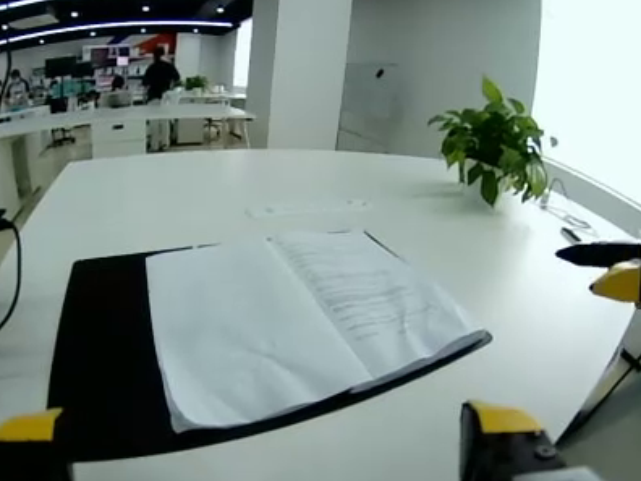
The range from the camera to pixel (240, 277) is 42 centimeters.
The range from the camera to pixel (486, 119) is 91 centimeters.
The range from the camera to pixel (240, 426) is 24 centimeters.
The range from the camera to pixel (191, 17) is 547 centimeters.
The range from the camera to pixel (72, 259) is 40 centimeters.
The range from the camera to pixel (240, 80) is 590 centimeters.
